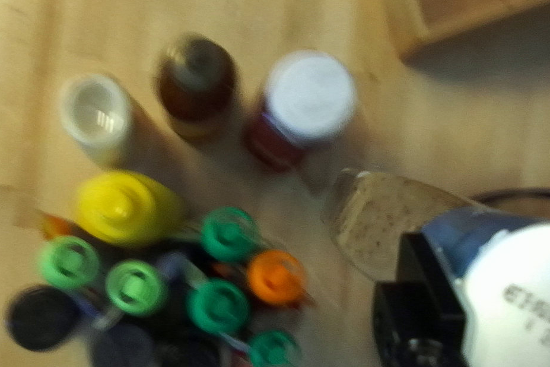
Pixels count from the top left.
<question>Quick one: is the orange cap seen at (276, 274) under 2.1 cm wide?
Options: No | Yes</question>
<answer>No</answer>
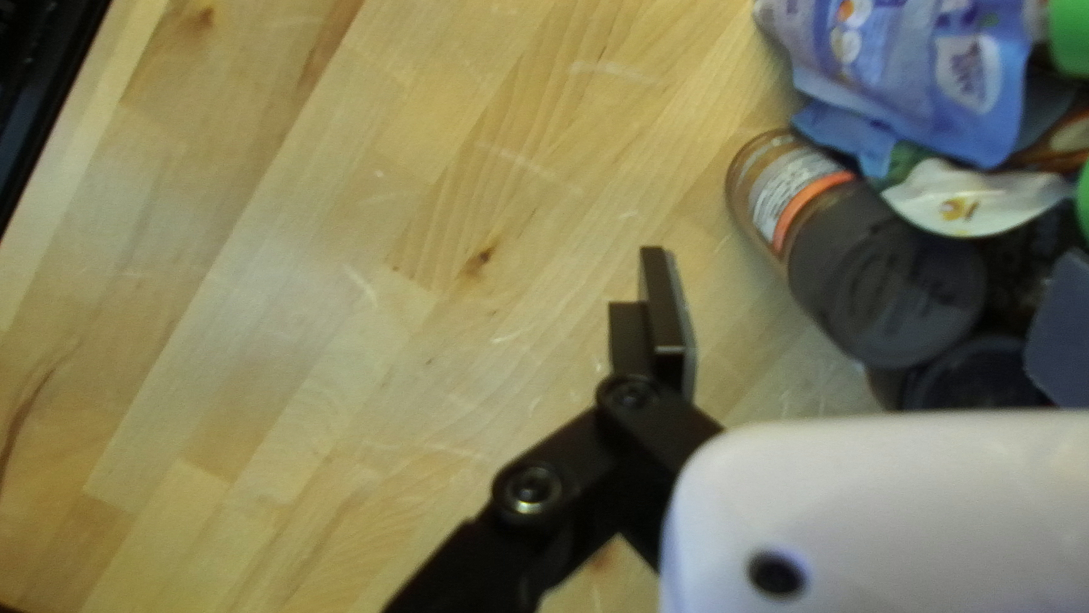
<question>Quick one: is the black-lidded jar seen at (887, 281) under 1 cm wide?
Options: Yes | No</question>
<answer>No</answer>
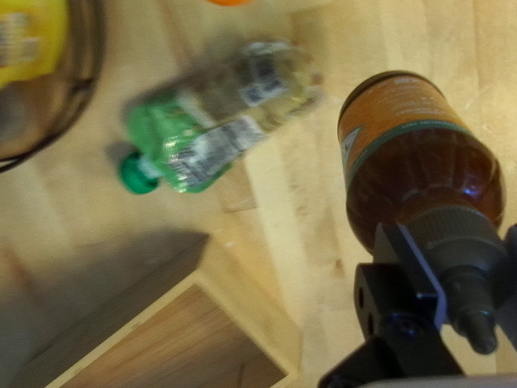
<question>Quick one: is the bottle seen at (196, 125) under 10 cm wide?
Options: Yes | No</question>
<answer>Yes</answer>
